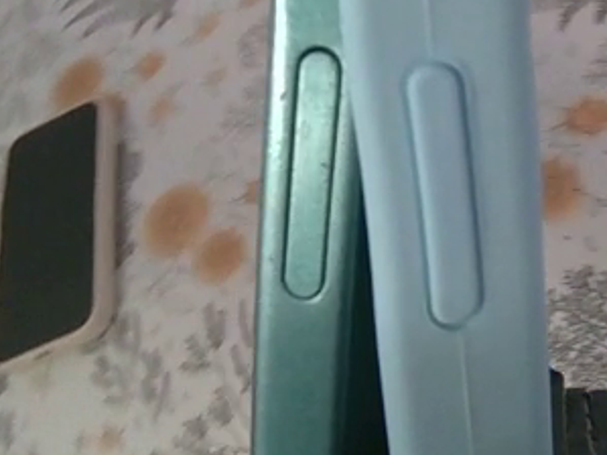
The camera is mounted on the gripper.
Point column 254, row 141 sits 0.48 m from the camera.
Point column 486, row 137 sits 0.05 m from the camera.
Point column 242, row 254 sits 0.45 m from the camera.
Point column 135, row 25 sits 0.58 m from the camera.
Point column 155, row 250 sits 0.49 m from the camera.
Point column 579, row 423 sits 0.08 m from the camera.
